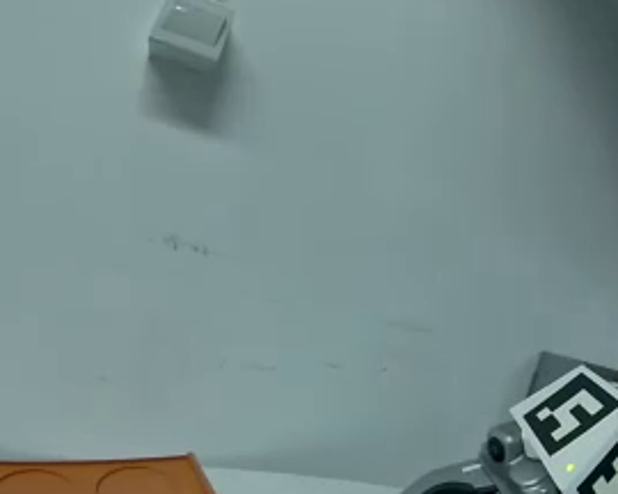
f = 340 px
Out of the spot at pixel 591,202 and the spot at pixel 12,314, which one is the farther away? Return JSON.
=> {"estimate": "spot at pixel 591,202"}
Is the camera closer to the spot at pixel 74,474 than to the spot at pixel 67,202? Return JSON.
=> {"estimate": true}
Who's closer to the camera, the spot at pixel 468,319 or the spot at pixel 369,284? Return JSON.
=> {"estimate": "spot at pixel 369,284"}
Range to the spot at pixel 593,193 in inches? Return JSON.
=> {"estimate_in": 37.9}
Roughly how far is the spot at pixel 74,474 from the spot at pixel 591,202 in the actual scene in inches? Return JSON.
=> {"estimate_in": 54.8}
